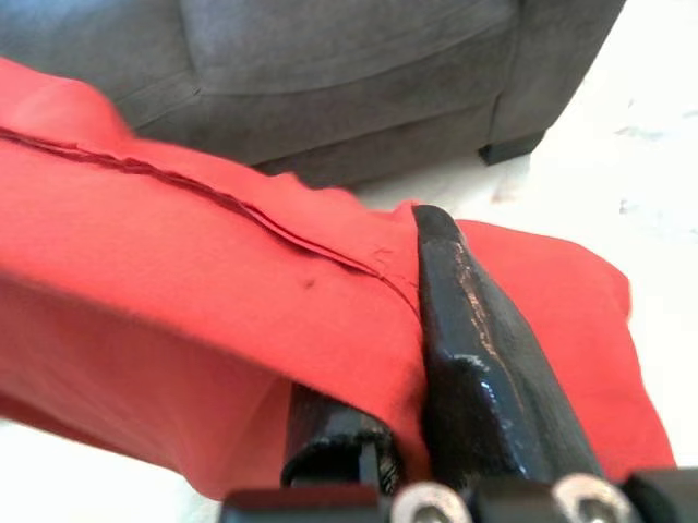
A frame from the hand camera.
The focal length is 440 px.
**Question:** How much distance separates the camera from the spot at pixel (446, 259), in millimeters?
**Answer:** 68 millimeters

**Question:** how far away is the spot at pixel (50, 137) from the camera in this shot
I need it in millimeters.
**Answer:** 87 millimeters

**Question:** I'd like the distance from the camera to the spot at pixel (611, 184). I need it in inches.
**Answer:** 37.3 inches

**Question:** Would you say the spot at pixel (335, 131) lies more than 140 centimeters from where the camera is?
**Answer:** No

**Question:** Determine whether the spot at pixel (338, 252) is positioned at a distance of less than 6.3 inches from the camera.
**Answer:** Yes

